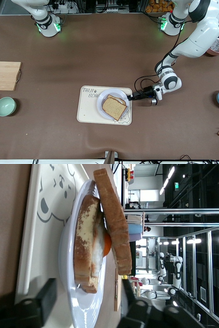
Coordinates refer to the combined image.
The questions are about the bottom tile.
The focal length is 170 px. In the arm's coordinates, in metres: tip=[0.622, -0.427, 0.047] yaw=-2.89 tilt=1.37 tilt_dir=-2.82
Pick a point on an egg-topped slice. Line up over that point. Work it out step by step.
Egg-topped slice: pixel (86, 239)
Where the gripper would land: (73, 290)
Error right in the image ≈ 0.011 m
Error up in the image ≈ 0.050 m
Image right, in the arm's axes = (cos(yaw), sin(yaw)) = (cos(-2.89), sin(-2.89)) = (-0.969, -0.249)
Image up, in the arm's axes = (-sin(yaw), cos(yaw)) = (0.249, -0.969)
Move = error right · image right + error up · image up = 0.011 · (-0.969, -0.249) + 0.050 · (0.249, -0.969) = (0.002, -0.051) m
New position = tip + move = (0.622, -0.427) + (0.002, -0.051) = (0.624, -0.478) m
Distance to move = √(0.002² + (-0.051)²) = 0.051 m
Lined up before moving (within 0.02 m)? 0.051 ≥ 0.02, so no
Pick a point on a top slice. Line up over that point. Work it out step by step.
Top slice: pixel (112, 231)
Where the gripper would land: (73, 290)
Error right in the image ≈ 0.019 m
Error up in the image ≈ 0.058 m
Image right, in the arm's axes = (cos(yaw), sin(yaw)) = (cos(-2.89), sin(-2.89)) = (-0.969, -0.249)
Image up, in the arm's axes = (-sin(yaw), cos(yaw)) = (0.249, -0.969)
Move = error right · image right + error up · image up = 0.019 · (-0.969, -0.249) + 0.058 · (0.249, -0.969) = (-0.004, -0.061) m
New position = tip + move = (0.622, -0.427) + (-0.004, -0.061) = (0.618, -0.488) m
Distance to move = √((-0.004)² + (-0.061)²) = 0.061 m
Lined up before moving (within 0.02 m)? 0.061 ≥ 0.02, so no
